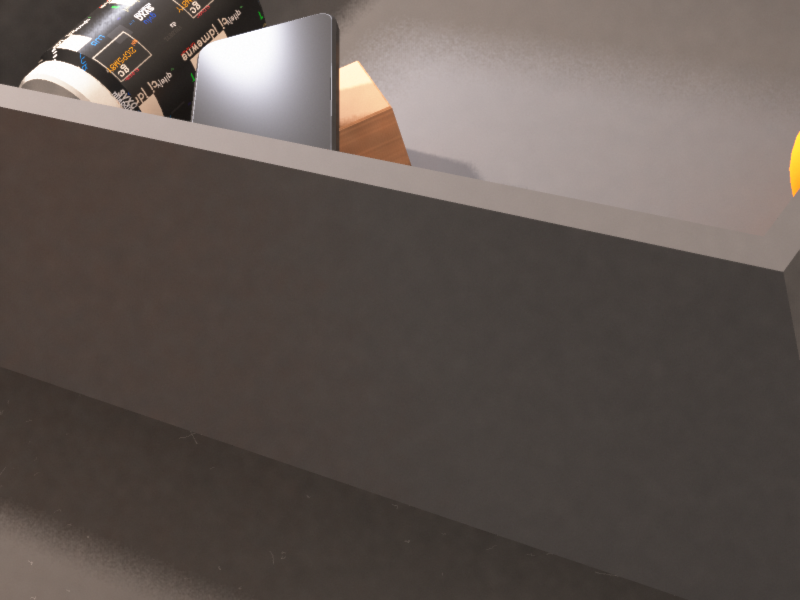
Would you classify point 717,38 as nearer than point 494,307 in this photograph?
No

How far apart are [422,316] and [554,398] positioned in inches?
2.12

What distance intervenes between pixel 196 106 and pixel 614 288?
33.1 centimetres

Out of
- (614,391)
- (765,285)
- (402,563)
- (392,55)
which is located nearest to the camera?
(765,285)

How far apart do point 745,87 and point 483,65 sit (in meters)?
0.15

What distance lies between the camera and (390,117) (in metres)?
0.85

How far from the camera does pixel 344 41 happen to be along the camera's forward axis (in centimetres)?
101.2

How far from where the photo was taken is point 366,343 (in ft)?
2.19

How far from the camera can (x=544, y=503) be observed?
667mm

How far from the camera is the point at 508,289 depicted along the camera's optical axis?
59.3cm

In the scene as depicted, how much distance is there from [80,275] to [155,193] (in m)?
0.09

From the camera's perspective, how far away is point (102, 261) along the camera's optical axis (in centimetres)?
74.3

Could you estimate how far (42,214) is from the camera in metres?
0.75

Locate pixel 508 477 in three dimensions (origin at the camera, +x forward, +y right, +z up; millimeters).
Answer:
(670, 40, -65)

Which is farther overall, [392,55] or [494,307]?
[392,55]

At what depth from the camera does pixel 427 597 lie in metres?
0.69

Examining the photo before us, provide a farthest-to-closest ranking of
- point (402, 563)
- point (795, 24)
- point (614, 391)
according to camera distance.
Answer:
1. point (795, 24)
2. point (402, 563)
3. point (614, 391)

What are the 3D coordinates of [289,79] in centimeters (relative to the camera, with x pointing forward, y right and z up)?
(83.3, -5.0, 10.0)

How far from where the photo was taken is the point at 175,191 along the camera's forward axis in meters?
0.67

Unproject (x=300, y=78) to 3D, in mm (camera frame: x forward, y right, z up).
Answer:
(831, -45, 100)

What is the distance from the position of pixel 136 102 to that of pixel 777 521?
45.2 centimetres

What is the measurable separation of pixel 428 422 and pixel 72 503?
189mm

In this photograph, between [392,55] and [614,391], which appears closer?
[614,391]
